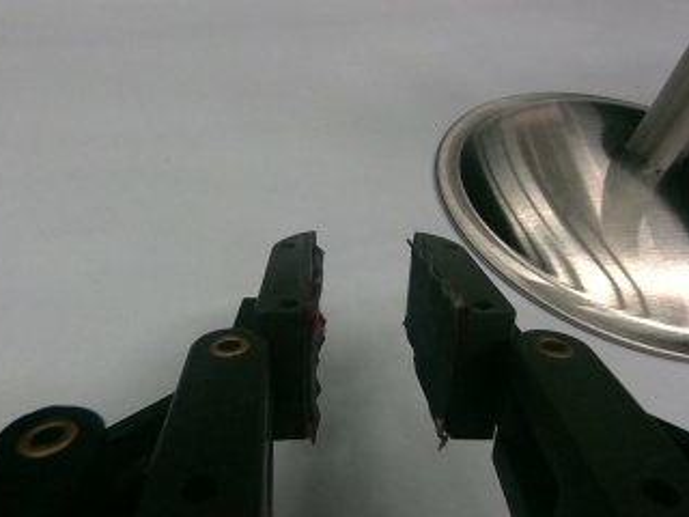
From the camera, the spot at 636,82 is more distant than the spot at 117,143 by 6 centimetres.
The distance between the camera and the spot at 358,356 comes out to 13 centimetres.
From where the picture was taken, the spot at 3,423 is about 11 centimetres away.
